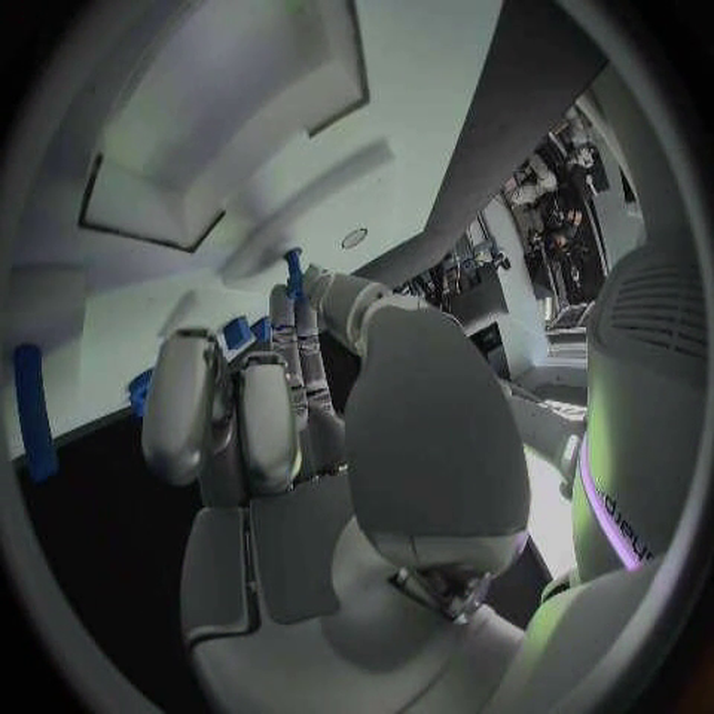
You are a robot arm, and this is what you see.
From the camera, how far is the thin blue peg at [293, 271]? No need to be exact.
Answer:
12 cm.
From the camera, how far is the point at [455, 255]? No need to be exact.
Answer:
121 cm.
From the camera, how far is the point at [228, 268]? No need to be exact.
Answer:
10 cm.
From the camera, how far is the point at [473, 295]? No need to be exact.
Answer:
131 cm.
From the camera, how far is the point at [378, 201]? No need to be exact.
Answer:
12 cm.
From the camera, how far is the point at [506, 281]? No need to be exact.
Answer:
228 cm.
